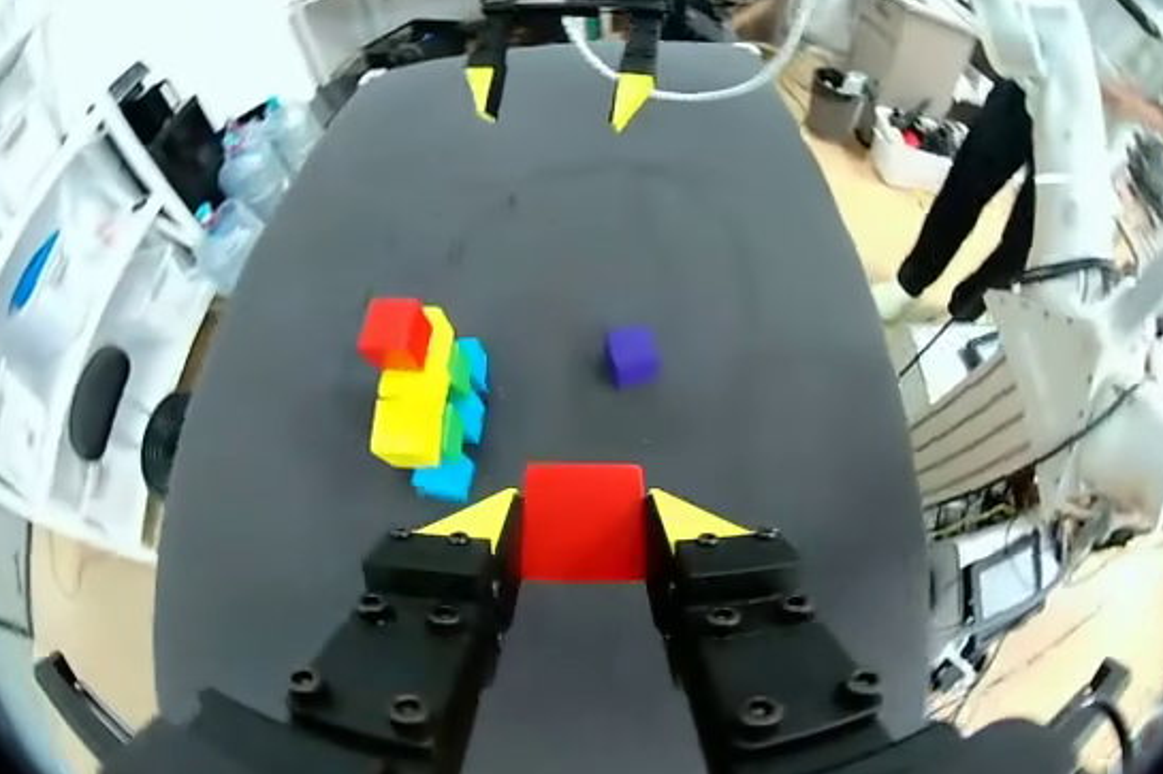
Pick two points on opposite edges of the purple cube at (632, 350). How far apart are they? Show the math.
True size ~ 4.1 cm
Endpoints: (632, 327), (632, 384)
Apparent size = 384 - 327 = 57 px
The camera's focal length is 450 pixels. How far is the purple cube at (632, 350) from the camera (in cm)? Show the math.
Depth = focal length * true size / apparent size = 450 * 4.1 / 57 = 32.4 cm
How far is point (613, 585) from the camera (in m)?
0.253
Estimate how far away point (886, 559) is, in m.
0.234
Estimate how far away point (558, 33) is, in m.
2.101
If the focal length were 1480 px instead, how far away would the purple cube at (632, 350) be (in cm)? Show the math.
Depth = focal length * true size / apparent size = 1480 * 4.1 / 57 = 106.5 cm
